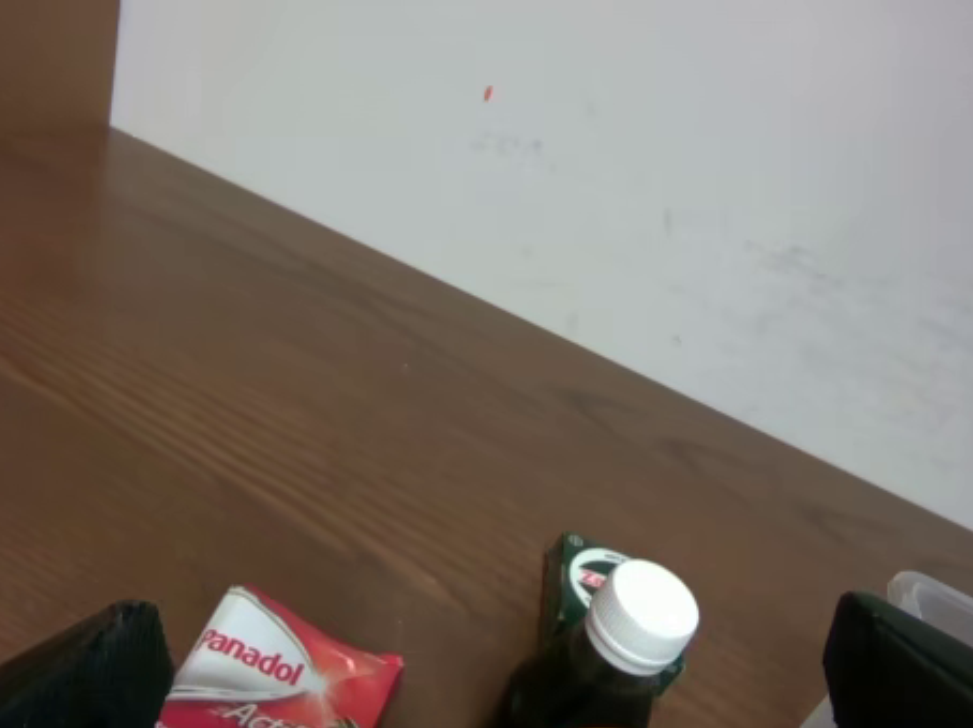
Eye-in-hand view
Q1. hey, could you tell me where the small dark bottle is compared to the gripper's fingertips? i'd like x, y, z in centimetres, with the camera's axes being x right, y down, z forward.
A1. (3.0, 6.8, 12.1)

